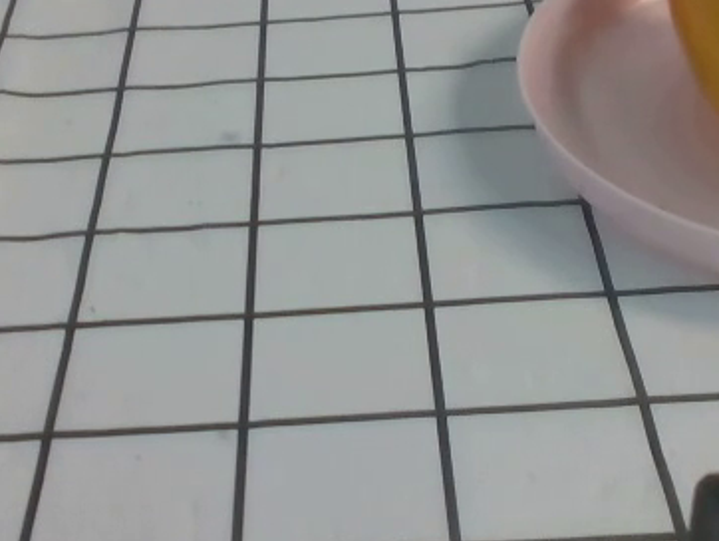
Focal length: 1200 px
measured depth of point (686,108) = 37.2 centimeters
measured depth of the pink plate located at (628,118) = 37.0 centimeters
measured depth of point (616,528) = 26.0 centimeters
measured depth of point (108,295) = 32.9 centimeters
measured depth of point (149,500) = 27.3 centimeters
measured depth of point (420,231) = 34.1 centimeters
